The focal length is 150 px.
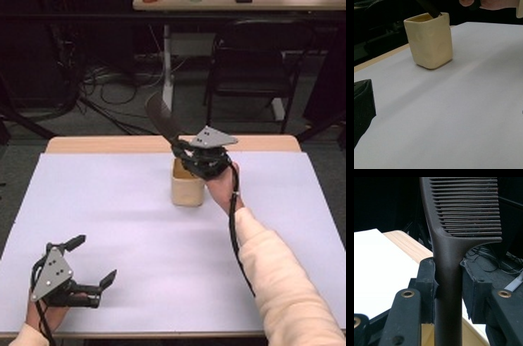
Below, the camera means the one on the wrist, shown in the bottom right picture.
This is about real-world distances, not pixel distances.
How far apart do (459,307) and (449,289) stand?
14mm

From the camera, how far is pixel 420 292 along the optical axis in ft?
0.247

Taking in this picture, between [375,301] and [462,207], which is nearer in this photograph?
[462,207]

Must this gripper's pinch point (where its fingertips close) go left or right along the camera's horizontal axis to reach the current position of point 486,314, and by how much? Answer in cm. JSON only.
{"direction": "right", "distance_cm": 1.7}

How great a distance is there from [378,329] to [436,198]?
78 mm

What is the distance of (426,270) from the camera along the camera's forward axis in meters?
0.087

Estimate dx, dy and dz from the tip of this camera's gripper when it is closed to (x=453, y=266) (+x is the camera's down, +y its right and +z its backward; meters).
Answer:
(-0.003, 0.003, 0.019)

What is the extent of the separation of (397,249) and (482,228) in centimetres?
36.2

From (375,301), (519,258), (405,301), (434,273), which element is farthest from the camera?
(519,258)

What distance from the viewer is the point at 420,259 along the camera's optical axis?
1.426 ft

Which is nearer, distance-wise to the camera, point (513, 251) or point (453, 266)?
point (453, 266)

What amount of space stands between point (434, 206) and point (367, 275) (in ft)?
0.921

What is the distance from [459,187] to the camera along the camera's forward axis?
9.3 cm

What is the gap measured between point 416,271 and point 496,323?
0.308 meters

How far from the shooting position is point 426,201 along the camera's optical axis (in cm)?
9.6

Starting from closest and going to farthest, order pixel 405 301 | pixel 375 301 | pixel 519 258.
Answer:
pixel 405 301 < pixel 375 301 < pixel 519 258

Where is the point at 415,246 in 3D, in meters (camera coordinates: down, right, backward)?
(-0.049, -0.074, -0.492)

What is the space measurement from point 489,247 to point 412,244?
124.8 centimetres

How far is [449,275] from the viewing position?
94 millimetres

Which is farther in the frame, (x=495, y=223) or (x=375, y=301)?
(x=375, y=301)

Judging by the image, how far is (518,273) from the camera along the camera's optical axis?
63.80 inches

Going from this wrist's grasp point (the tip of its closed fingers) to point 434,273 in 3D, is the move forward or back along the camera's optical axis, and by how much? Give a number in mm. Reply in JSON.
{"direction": "back", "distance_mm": 28}

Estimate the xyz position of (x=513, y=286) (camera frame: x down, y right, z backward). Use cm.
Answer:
(22.6, 67.6, -139.5)

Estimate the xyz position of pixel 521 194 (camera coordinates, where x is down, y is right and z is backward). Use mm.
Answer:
(-532, 660, -1230)

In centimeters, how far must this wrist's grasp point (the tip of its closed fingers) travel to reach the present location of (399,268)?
26.8

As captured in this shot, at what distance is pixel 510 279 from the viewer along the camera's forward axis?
153.3 centimetres

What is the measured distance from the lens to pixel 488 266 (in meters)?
1.645
